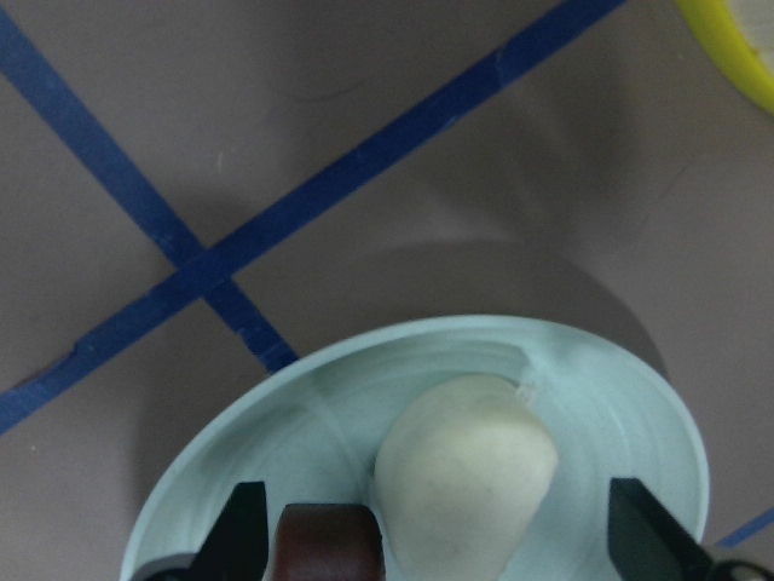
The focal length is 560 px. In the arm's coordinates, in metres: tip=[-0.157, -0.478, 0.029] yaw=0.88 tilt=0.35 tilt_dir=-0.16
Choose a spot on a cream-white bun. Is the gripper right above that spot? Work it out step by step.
Cream-white bun: at (466, 466)
Going straight down, the gripper lands at: (433, 493)
Error right in the image ≈ 0.008 m
Error up in the image ≈ 0.012 m
Image right, in the arm's axes = (cos(yaw), sin(yaw)) = (cos(0.88), sin(0.88)) = (0.637, 0.771)
Image up, in the arm's axes = (-sin(yaw), cos(yaw)) = (-0.771, 0.637)
Move = error right × image right + error up × image up = 0.008 × (0.637, 0.771) + 0.012 × (-0.771, 0.637) = (-0.004, 0.014) m
Goal = tip + move = (-0.157, -0.478) + (-0.004, 0.014) = (-0.161, -0.464) m
Length of the move = √((-0.004)² + 0.014²) = 0.015 m
Lined up (within 0.02 m)? 0.015 < 0.02, so yes
